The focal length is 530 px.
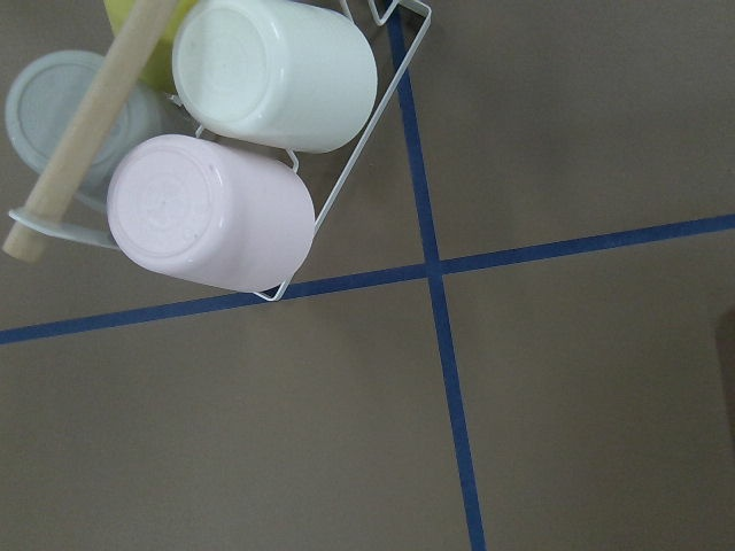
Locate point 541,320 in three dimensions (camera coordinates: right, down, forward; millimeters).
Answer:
(118, 29, 363)

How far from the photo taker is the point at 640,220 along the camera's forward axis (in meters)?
0.36

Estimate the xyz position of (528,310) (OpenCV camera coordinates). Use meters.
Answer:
(0.109, 0.022, 0.364)

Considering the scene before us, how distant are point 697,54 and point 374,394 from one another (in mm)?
320

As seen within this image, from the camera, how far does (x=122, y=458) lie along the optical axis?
381mm

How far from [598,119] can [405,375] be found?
0.720 ft

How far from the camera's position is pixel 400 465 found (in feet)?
1.20

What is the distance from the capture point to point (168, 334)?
38.1 cm

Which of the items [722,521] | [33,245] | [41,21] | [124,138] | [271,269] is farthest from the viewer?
[41,21]

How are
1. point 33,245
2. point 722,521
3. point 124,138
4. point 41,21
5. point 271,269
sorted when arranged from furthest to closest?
point 41,21 > point 722,521 > point 271,269 > point 124,138 > point 33,245

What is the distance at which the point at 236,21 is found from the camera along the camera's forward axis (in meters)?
0.22

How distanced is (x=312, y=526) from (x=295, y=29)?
0.31m

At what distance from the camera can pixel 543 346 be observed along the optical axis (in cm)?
36.2

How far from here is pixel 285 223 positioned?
0.26 meters

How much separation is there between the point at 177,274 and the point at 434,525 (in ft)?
0.83

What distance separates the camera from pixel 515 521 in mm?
360

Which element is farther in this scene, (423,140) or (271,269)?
(423,140)

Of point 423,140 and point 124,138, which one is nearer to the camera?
point 124,138

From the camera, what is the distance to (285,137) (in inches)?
9.75

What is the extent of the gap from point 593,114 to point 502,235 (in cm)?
10.4

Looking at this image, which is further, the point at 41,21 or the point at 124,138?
the point at 41,21

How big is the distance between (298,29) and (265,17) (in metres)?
0.02

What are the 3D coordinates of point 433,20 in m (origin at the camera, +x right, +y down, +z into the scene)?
(0.046, -0.182, 0.375)
